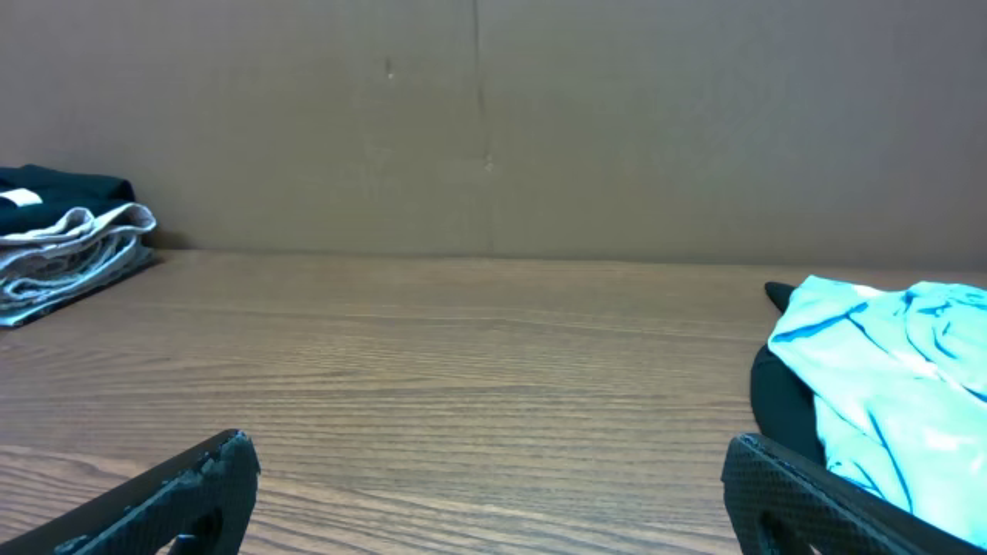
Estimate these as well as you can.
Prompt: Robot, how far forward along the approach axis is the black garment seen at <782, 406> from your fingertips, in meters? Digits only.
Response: 0.216

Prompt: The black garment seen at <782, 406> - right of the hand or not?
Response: yes

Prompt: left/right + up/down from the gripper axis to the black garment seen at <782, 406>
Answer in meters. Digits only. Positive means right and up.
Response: 0.210, -0.163

